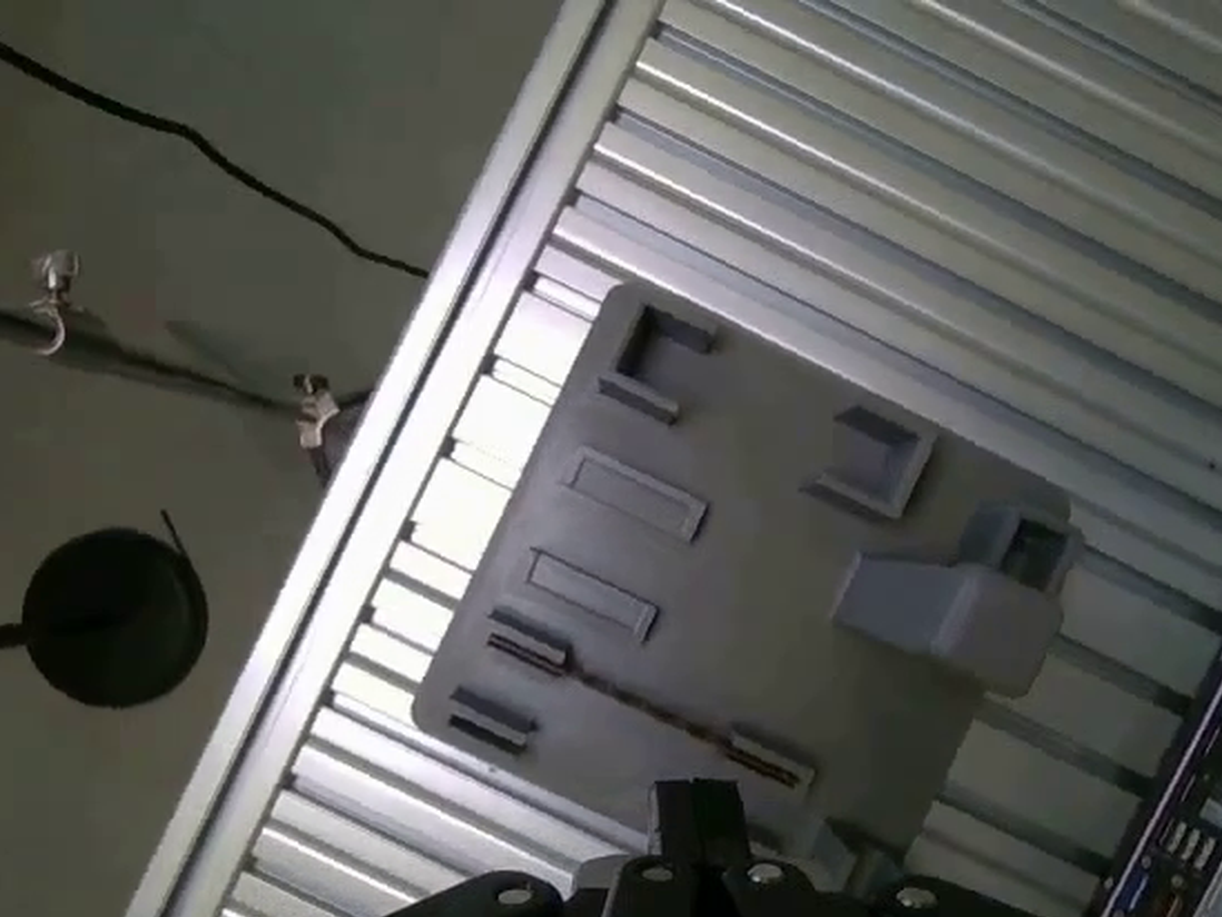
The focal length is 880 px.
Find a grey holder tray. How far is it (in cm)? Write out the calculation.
Position in the image: (646, 635)
Opposite edges: (512, 496), (972, 716)
Apparent size = sqrt((972 - 512)^2 + (716 - 496)^2) = 510 px
Real size ≈ 21.6 cm
Distance from the camera = focal length * real size / apparent size = 880 * 21.6 / 510 = 37.3 cm
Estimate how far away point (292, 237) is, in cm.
115.9
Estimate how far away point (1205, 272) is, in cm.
37.2
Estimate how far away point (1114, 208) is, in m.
0.372
